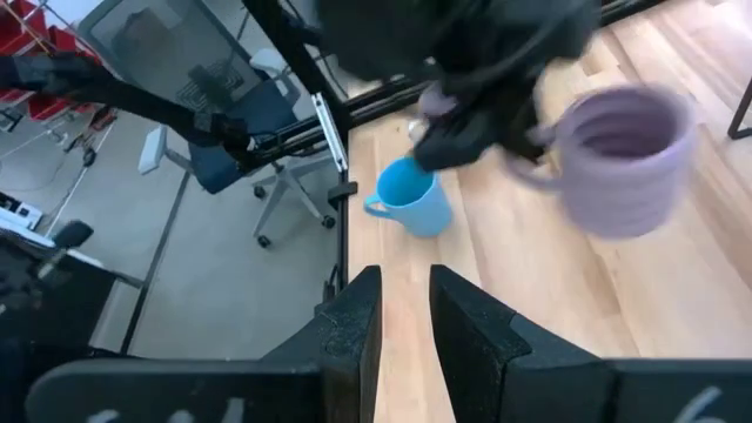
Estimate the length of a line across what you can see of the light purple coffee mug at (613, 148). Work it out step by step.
Real size ~ 10.2 cm
Edge pixels: (566, 111), (676, 199)
Size in the image = sqrt((676 - 566)**2 + (199 - 111)**2) = 141 px
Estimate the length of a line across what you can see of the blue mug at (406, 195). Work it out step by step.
Real size ~ 11.9 cm
Edge pixels: (379, 179), (450, 220)
Size in the image = sqrt((450 - 379)**2 + (220 - 179)**2) = 82 px
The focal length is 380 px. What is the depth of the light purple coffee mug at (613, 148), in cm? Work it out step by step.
Depth = focal length * real size / size in the image = 380 * 10.2 / 141 = 27.5 cm
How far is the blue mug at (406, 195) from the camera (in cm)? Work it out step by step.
Depth = focal length * real size / size in the image = 380 * 11.9 / 82 = 55.1 cm
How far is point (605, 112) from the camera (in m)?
0.279
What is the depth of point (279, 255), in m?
1.891
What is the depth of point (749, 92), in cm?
40.2
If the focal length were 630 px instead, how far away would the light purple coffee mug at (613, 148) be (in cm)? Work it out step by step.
Depth = focal length * real size / size in the image = 630 * 10.2 / 141 = 45.6 cm
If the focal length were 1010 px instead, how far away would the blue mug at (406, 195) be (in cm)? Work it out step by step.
Depth = focal length * real size / size in the image = 1010 * 11.9 / 82 = 146.6 cm
